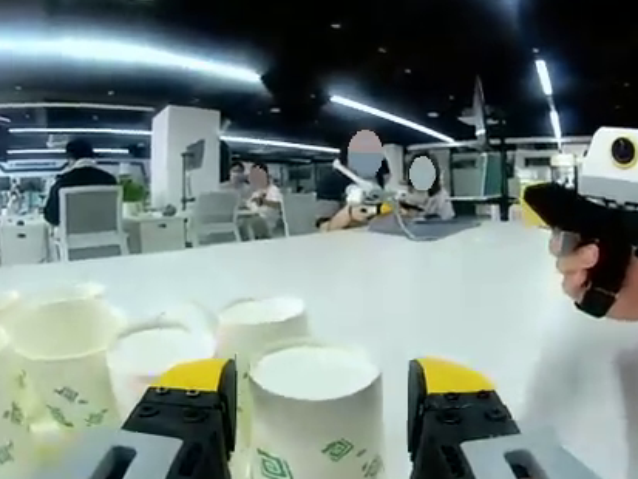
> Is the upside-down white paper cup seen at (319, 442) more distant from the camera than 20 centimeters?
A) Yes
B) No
B) No
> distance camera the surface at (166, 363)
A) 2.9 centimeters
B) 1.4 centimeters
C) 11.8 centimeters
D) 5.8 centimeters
C) 11.8 centimeters
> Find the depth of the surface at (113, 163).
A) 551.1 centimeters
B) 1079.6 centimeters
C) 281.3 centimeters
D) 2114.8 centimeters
A) 551.1 centimeters
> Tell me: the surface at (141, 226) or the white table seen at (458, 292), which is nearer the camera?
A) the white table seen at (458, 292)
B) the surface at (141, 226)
A) the white table seen at (458, 292)
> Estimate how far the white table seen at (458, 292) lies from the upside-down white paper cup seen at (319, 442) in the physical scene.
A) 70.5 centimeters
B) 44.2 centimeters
B) 44.2 centimeters
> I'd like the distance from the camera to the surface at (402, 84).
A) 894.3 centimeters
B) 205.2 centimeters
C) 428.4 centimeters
C) 428.4 centimeters
